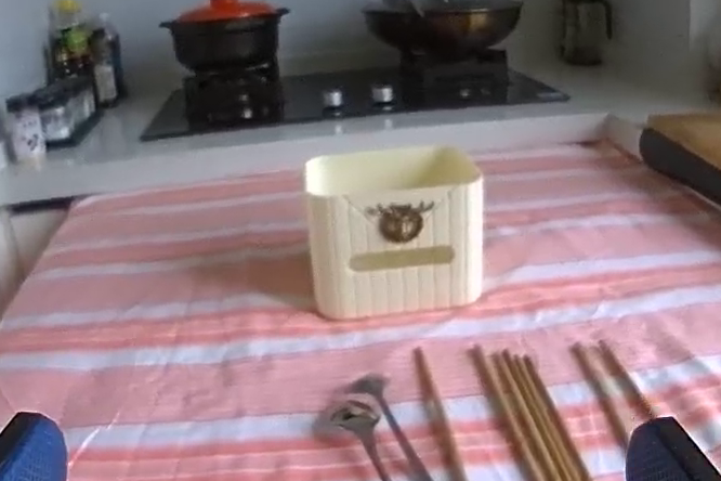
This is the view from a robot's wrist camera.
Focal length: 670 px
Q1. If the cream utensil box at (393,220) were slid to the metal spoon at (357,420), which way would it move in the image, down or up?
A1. down

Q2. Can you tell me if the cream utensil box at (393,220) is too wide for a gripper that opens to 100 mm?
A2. Yes

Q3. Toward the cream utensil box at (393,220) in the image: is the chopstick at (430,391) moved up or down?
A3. up

